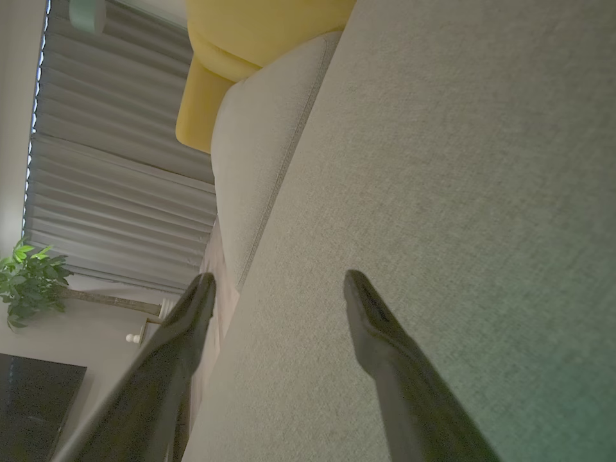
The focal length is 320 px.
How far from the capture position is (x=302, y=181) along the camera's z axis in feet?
1.08

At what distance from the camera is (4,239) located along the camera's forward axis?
321.8 centimetres

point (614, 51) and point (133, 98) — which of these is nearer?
point (614, 51)

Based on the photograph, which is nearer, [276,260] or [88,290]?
[276,260]

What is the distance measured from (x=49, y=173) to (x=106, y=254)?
107.7cm

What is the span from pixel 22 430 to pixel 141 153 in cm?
272.6

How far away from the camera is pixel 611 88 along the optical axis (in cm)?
11.4

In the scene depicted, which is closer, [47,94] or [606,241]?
[606,241]

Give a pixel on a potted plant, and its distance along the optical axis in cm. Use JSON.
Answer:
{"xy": [27, 282], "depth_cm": 262.9}

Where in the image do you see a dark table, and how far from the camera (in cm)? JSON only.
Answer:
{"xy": [6, 410], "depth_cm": 185.6}

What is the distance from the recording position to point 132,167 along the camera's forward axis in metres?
3.38

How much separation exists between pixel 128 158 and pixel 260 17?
3.23 m

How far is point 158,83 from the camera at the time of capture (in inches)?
126.19

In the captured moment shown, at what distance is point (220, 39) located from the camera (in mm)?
1237

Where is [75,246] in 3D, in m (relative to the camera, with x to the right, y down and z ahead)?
(-2.793, 0.171, 3.509)

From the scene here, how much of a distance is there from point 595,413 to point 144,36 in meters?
3.92

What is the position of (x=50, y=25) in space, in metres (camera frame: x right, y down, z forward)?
(-2.412, -1.942, 2.790)

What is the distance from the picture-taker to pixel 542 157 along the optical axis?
0.418 feet

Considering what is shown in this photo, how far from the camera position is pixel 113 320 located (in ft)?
10.42
